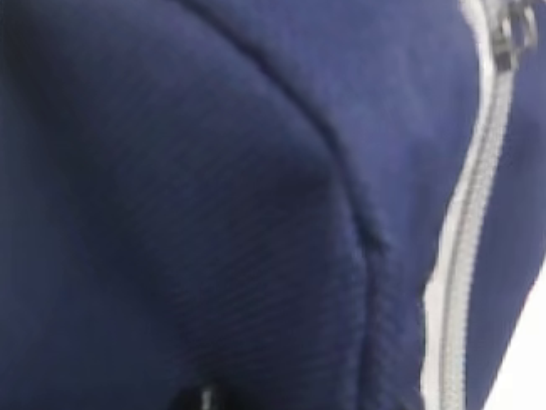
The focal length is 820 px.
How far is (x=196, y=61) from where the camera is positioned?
100 mm

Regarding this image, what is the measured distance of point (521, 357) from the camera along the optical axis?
38.6 cm

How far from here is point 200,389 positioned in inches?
4.40

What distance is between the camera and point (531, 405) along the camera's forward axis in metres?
0.362
